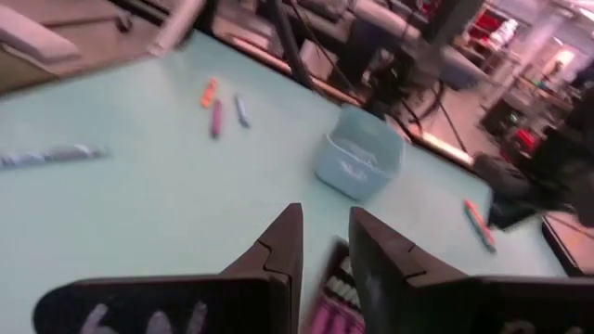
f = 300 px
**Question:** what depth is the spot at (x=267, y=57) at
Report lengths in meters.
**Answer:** 0.581 metres

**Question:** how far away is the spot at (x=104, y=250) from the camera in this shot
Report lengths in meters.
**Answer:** 0.219 metres

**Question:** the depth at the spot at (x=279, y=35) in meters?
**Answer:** 0.518 metres

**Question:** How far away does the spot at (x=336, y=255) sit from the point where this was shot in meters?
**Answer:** 0.247 metres

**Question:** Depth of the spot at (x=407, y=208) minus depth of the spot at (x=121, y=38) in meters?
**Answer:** -1.746 metres

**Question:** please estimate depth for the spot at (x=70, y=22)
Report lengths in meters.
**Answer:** 2.053 metres

